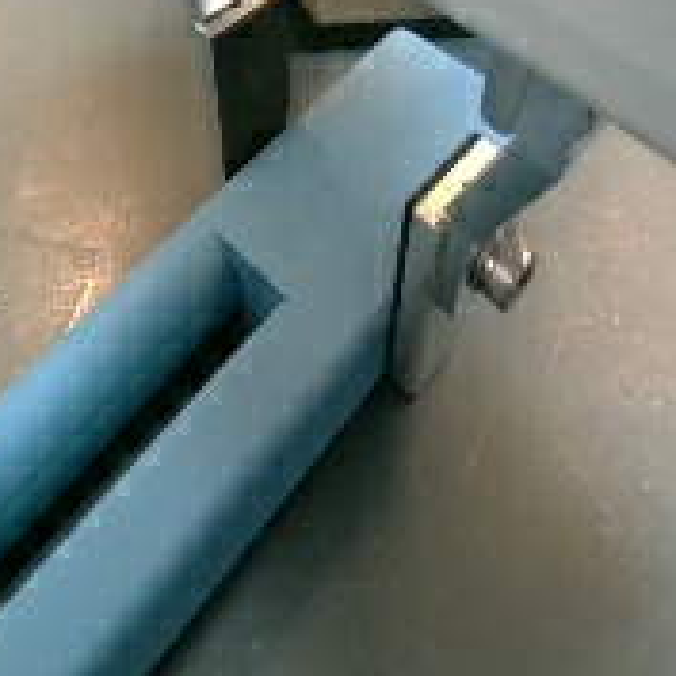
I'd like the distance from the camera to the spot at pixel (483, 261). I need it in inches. 4.7 in
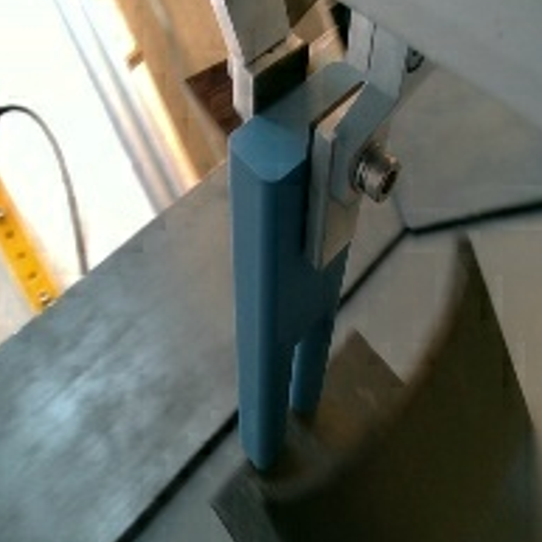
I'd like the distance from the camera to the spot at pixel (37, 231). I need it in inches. 20.5 in
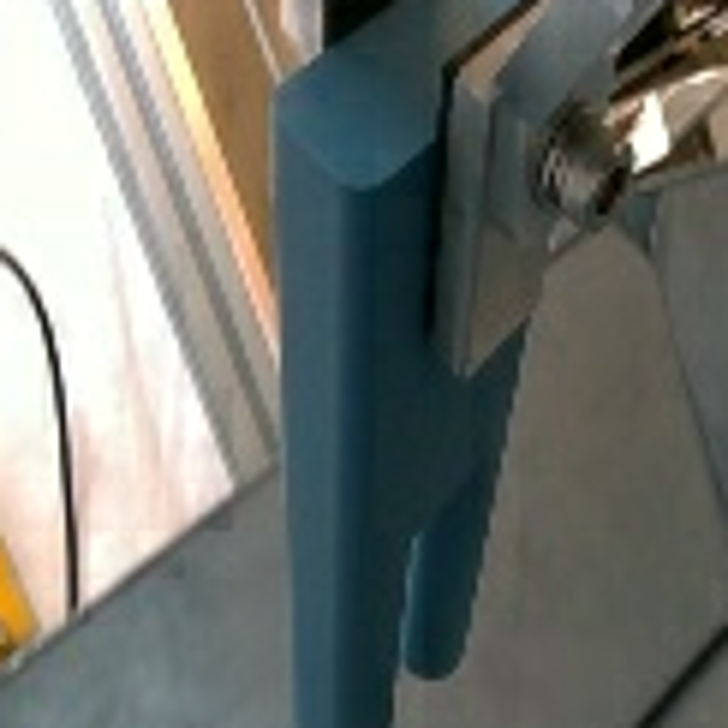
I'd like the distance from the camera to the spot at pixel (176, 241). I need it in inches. 22.1 in
